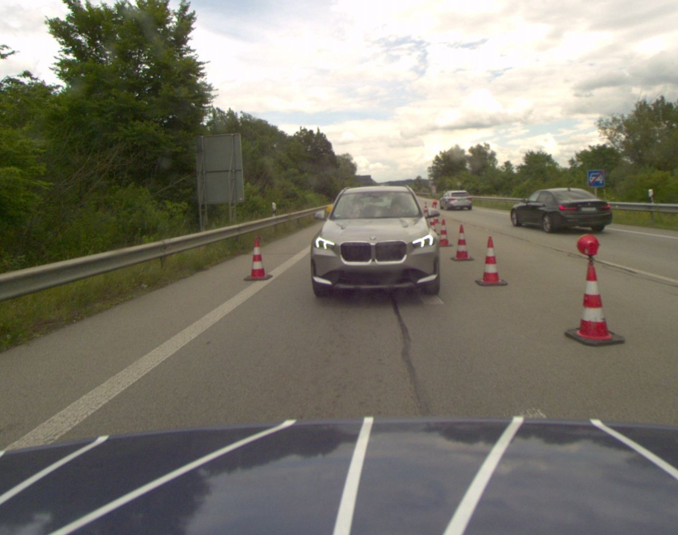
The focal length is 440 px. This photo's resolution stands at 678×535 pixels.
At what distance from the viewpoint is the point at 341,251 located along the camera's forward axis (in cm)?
579

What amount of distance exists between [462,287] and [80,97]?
13.1 metres

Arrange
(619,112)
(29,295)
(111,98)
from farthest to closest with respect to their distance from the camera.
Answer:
(619,112) → (111,98) → (29,295)

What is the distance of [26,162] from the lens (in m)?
8.12

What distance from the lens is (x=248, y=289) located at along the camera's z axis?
8082 millimetres

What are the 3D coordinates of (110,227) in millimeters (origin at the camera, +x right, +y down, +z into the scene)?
(-6083, -1144, 12351)

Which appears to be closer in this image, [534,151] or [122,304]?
[122,304]

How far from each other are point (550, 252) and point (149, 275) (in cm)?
895

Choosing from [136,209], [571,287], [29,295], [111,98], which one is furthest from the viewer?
[111,98]

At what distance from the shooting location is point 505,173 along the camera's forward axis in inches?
2586

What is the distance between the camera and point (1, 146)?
7.68m

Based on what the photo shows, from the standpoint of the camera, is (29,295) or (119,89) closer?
(29,295)

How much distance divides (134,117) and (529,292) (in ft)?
42.7

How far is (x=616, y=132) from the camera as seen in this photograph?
137 feet

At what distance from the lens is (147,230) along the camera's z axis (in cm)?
1251

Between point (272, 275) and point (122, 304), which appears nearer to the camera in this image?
point (122, 304)

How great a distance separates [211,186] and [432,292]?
11924mm

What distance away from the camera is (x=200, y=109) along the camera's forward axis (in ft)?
49.6

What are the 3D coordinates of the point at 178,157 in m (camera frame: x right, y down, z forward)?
(-5.60, -3.94, 15.61)

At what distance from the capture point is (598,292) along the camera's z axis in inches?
159

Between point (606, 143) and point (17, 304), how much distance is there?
50035 millimetres

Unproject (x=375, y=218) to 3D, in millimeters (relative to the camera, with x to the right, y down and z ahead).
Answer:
(759, -990, 8710)

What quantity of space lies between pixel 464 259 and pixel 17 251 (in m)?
8.93
